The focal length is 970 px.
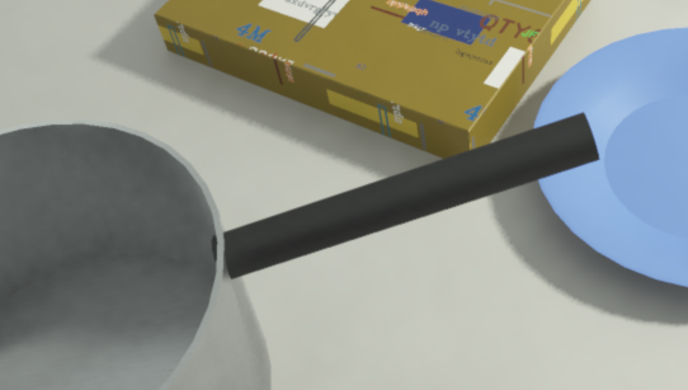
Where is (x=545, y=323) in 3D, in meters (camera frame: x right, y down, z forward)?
(0.107, 0.068, 0.510)

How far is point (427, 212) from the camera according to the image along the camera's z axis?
1.370 feet

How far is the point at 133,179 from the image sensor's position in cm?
51.6

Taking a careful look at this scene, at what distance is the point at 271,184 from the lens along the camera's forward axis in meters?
0.60

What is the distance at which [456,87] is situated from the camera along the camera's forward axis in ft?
1.90

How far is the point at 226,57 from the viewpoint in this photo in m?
0.65

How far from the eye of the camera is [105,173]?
519 millimetres

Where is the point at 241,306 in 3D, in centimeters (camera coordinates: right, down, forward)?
(-4.8, 5.2, 45.4)

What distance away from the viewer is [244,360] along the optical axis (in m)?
0.46

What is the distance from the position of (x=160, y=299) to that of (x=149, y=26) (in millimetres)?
246

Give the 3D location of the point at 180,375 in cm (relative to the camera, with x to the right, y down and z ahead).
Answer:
(-6.6, 7.3, 39.3)

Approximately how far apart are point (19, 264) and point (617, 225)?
34.0cm

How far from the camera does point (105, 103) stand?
2.187 ft

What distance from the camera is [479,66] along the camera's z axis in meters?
0.59

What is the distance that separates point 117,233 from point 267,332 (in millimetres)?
107
